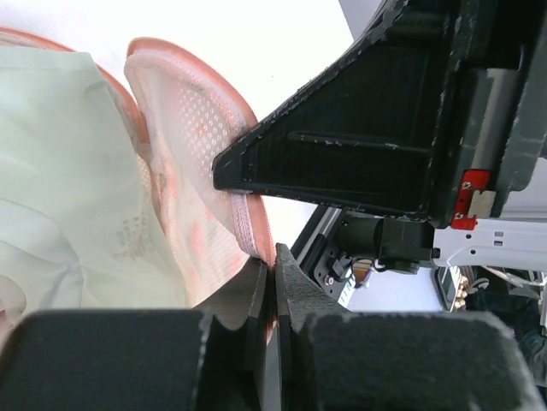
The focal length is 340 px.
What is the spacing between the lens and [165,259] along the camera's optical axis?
0.30 m

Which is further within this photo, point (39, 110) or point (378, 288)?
point (378, 288)

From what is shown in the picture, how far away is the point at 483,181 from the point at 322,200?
0.178ft

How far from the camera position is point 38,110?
0.24 metres

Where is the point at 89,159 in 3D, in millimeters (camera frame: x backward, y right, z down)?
(-270, -151, -41)

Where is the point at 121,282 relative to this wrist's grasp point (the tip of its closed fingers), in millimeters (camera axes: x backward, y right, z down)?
(-130, -127, 43)

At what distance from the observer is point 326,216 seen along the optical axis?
508mm

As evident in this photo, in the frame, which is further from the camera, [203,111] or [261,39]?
[261,39]

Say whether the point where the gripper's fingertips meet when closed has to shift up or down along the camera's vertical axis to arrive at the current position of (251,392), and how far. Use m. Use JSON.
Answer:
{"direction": "down", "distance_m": 0.019}

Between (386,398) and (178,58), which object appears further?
(178,58)

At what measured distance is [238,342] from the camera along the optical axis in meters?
0.04

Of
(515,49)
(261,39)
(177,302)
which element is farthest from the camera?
(261,39)

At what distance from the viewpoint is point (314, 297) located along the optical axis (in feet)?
0.28

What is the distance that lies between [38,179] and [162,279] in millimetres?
126

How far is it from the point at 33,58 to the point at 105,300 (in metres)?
0.19

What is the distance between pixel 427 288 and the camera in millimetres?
802

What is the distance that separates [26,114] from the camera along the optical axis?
0.24 meters

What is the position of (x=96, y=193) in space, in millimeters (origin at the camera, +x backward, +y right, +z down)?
(-272, -146, -14)

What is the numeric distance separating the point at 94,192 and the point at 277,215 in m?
0.22

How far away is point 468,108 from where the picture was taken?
0.334 ft

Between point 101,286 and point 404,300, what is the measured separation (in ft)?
2.03

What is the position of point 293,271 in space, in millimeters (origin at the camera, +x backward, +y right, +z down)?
(-107, 6, 19)

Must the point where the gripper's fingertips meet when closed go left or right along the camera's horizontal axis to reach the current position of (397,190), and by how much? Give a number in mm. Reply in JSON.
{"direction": "right", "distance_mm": 47}

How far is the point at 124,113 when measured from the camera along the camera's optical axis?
0.939 ft

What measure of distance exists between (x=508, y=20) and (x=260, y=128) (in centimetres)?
8.5

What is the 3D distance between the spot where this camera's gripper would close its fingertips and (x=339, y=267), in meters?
0.39

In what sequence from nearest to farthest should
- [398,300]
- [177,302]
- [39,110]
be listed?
[39,110] → [177,302] → [398,300]
